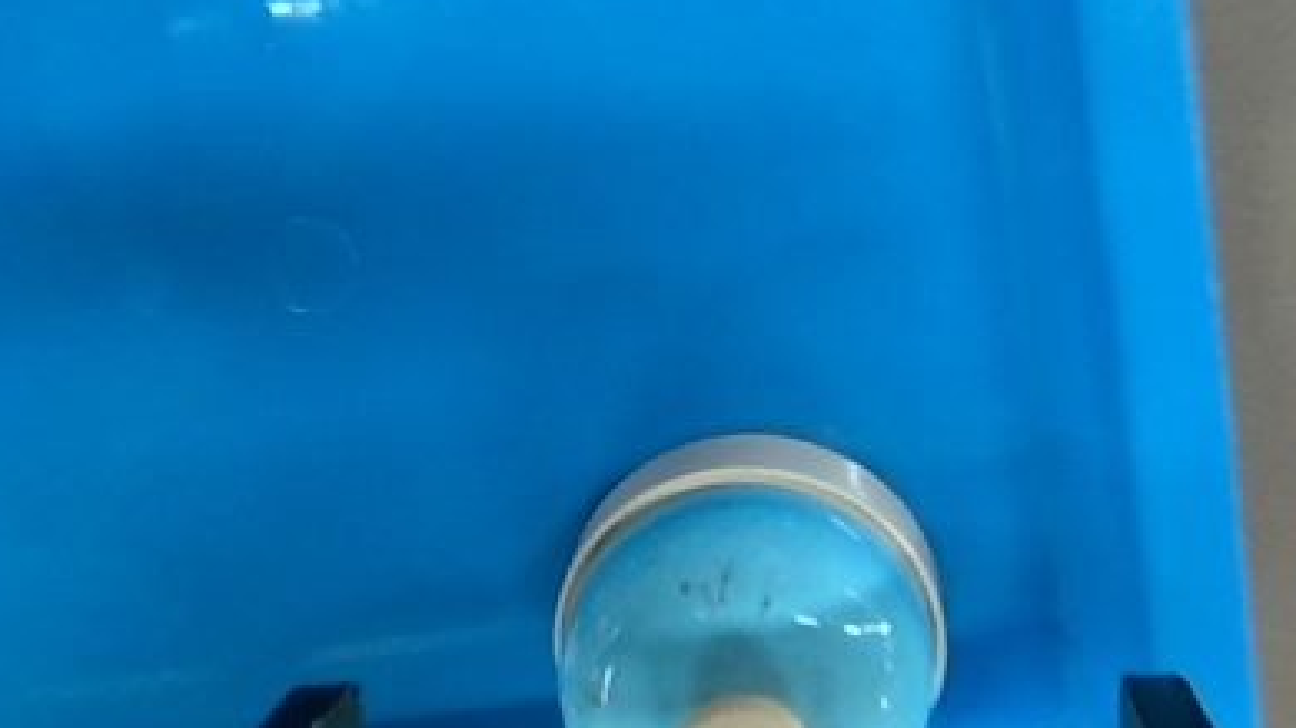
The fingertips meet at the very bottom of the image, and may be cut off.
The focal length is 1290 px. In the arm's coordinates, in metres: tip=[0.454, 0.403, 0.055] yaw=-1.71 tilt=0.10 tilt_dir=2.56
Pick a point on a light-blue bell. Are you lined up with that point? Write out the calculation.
Light-blue bell: at (752, 636)
Spot straight below the gripper: (753, 626)
Offset right in the image ≈ 0.000 m
Offset up in the image ≈ -0.002 m
Image right, in the arm's axes = (cos(yaw), sin(yaw)) = (cos(-1.71), sin(-1.71)) = (-0.139, -0.990)
Image up, in the arm's axes = (-sin(yaw), cos(yaw)) = (0.990, -0.139)
Move = offset right × image right + offset up × image up = 0.000 × (-0.139, -0.990) + (-0.002) × (0.990, -0.139) = (-0.002, 0.000) m
New position = tip + move = (0.454, 0.403) + (-0.002, 0.000) = (0.452, 0.403) m
Distance to move = √((-0.002)² + 0.000²) = 0.002 m
Lined up (within 0.02 m)? 0.002 < 0.02, so yes
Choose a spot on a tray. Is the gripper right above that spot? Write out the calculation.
Tray: at (1168, 94)
Spot straight below the gripper: (753, 626)
Offset right in the image ≈ 0.057 m
Offset up in the image ≈ 0.074 m
Image right, in the arm's axes = (cos(yaw), sin(yaw)) = (cos(-1.71), sin(-1.71)) = (-0.139, -0.990)
Image up, in the arm's axes = (-sin(yaw), cos(yaw)) = (0.990, -0.139)
Move = offset right × image right + offset up × image up = 0.057 × (-0.139, -0.990) + 0.074 × (0.990, -0.139) = (0.065, -0.067) m
New position = tip + move = (0.454, 0.403) + (0.065, -0.067) = (0.519, 0.336) m
Distance to move = √(0.065² + (-0.067)²) = 0.093 m
Lined up (within 0.02 m)? 0.093 ≥ 0.02, so no
